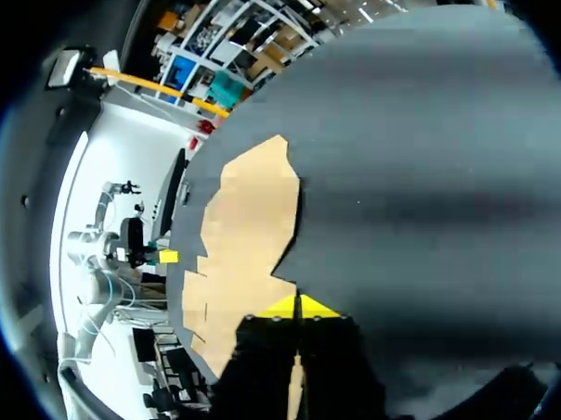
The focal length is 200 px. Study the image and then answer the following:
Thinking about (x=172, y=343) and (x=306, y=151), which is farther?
(x=172, y=343)

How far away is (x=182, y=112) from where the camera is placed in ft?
9.69

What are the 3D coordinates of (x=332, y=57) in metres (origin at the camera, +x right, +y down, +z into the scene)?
(0.078, -0.249, 0.235)

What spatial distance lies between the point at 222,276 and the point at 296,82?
1.163ft

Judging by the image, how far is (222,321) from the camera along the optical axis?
269mm

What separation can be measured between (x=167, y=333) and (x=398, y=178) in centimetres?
248.2

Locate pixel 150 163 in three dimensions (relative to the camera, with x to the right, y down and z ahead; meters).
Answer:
(-2.247, -0.831, 2.759)

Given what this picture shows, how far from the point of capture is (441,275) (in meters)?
0.09

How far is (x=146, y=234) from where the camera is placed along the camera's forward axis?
2383 mm

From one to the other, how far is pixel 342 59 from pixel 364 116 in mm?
142

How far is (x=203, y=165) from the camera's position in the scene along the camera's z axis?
1.832 ft

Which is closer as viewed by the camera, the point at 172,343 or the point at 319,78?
the point at 319,78

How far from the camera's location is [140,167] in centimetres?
262.5

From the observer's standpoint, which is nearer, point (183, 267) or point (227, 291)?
point (227, 291)

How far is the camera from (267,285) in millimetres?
208

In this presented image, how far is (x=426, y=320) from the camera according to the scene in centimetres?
8.5

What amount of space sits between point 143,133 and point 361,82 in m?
3.79
